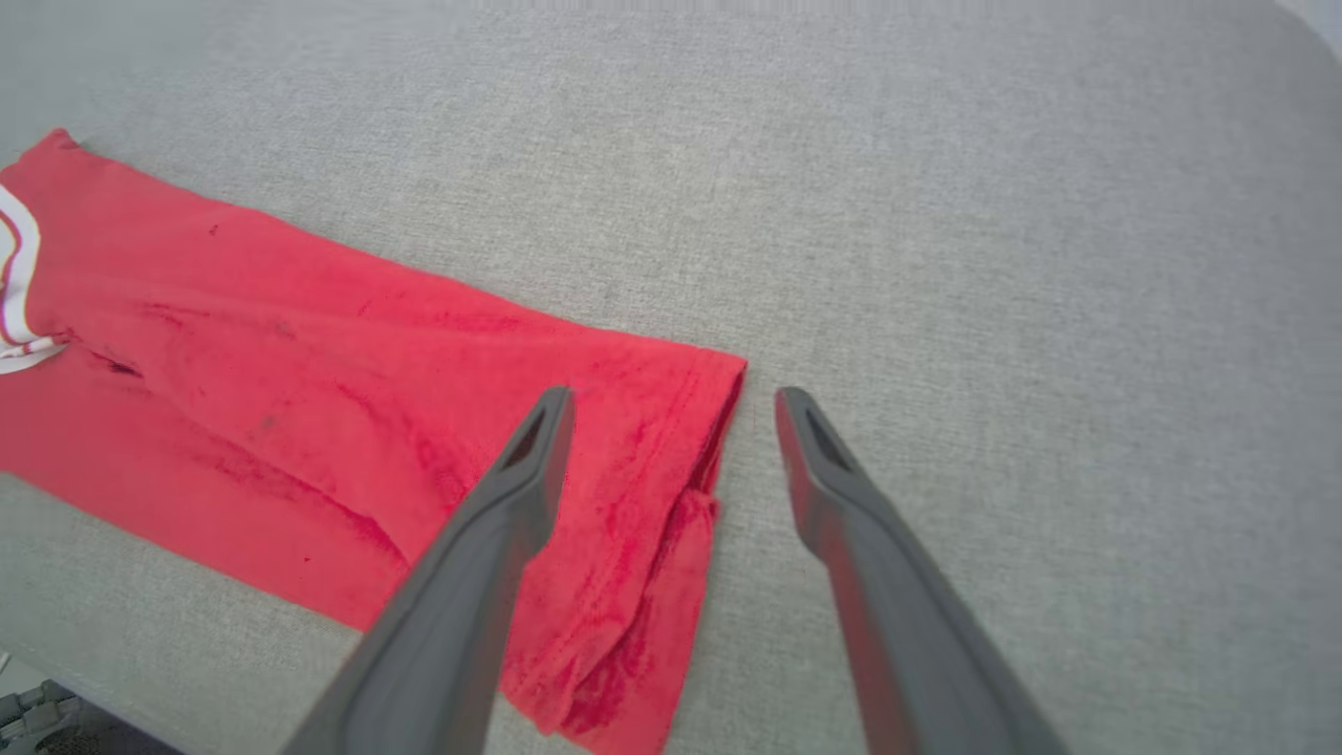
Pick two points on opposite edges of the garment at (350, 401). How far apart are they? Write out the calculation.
True span ≈ 13.5 cm
Edges: (284, 598), (396, 265)
Span in the image = √((396 − 284)² + (598 − 265)²) = 351 px
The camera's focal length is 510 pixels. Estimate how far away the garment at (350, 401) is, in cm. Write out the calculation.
Distance = focal length × true span / span in the image = 510 × 13.5 / 351 = 19.6 cm
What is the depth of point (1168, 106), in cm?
22.6
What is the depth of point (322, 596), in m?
0.181
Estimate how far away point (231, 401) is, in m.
0.199
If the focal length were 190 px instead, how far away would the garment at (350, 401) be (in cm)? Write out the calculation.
Distance = focal length × true span / span in the image = 190 × 13.5 / 351 = 7.3 cm
